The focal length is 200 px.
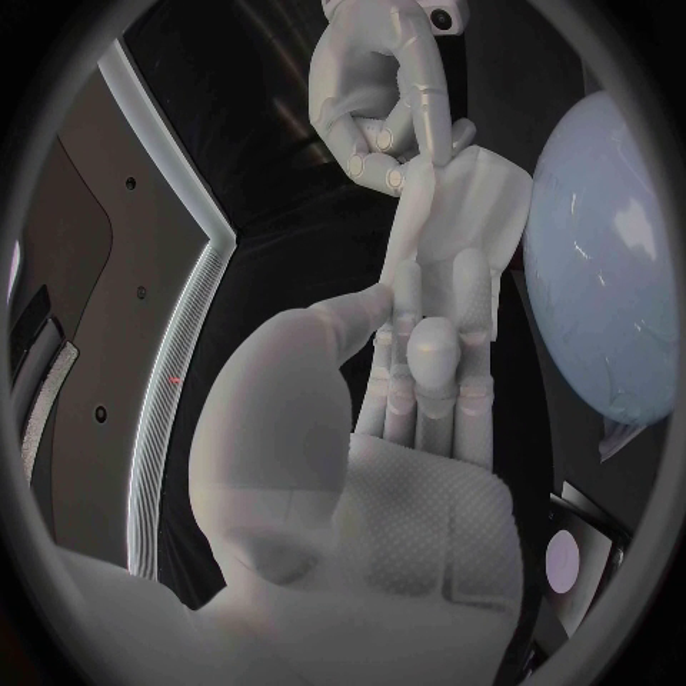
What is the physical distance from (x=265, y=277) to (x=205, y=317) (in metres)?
0.549

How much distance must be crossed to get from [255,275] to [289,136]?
708mm

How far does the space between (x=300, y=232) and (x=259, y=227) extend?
1.414 ft

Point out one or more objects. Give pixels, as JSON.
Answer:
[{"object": "packet", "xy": [572, 565]}, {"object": "balloon", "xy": [606, 273]}, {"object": "mask", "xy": [479, 215]}]

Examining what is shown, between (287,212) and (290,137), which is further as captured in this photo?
(287,212)

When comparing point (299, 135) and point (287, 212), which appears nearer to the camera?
point (299, 135)

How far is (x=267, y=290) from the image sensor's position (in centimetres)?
105.9

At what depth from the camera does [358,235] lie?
97.0 centimetres

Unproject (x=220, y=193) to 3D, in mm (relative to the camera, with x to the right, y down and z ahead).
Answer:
(-897, -871, 1076)

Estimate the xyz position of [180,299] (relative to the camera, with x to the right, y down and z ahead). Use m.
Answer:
(-1.074, -0.233, 0.991)

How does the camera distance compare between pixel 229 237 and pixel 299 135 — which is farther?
pixel 229 237

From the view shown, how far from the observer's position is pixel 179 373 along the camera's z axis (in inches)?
39.84

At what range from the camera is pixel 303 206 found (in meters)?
1.154

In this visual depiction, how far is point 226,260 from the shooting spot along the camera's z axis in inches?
51.16

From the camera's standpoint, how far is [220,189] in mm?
1049

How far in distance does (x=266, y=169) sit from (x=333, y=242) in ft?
1.956

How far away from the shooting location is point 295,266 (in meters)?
1.049

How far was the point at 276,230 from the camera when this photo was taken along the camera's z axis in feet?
4.044
